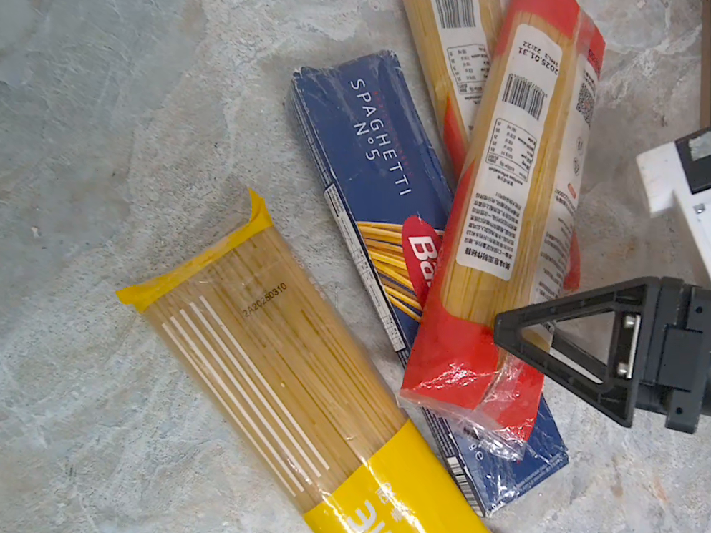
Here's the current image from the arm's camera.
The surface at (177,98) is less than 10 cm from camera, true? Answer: no
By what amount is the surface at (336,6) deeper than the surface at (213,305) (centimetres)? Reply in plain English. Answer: Relative to the surface at (213,305), the surface at (336,6) is further back by 8.1 cm.
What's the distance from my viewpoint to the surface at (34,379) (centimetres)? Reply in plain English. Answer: Relative to the camera, the surface at (34,379) sits at a depth of 26.5 cm.
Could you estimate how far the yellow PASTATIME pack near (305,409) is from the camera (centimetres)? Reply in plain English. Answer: The camera sees the yellow PASTATIME pack near (305,409) at a depth of 26.4 cm.
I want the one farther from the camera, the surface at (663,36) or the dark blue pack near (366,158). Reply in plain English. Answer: For the surface at (663,36) versus the dark blue pack near (366,158), the deeper object is the surface at (663,36).
